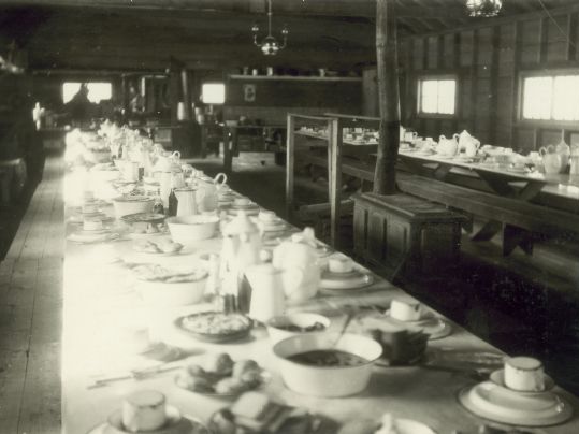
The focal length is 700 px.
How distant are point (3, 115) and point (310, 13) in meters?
8.54

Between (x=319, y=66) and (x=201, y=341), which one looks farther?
(x=319, y=66)

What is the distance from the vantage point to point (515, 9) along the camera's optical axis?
37.4ft

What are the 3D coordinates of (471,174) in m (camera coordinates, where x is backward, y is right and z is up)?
(-9.92, 2.56, 0.60)

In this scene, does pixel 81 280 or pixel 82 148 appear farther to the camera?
pixel 82 148

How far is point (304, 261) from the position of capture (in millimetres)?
2541

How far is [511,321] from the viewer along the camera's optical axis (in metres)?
5.11

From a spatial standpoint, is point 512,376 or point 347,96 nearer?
point 512,376

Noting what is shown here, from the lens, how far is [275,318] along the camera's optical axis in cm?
215

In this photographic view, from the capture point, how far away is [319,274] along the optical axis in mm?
2678

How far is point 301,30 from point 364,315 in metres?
15.7

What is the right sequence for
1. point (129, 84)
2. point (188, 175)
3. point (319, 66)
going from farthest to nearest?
point (129, 84), point (319, 66), point (188, 175)

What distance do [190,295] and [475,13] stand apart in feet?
18.5

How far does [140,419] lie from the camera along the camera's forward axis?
5.05 ft

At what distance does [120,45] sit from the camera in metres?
16.7

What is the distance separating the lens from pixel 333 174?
6.12m

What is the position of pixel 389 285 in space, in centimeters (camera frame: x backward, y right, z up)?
(-290, 41, -28)

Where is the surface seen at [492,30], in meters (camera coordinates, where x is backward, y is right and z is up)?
(-12.46, 3.60, 3.30)

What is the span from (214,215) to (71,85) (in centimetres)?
2625

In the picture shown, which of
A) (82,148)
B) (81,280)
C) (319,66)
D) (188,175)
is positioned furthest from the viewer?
(319,66)

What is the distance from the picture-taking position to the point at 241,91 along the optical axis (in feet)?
60.3

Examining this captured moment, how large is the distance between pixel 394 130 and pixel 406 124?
9.02 meters

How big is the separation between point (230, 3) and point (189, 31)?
6.64m
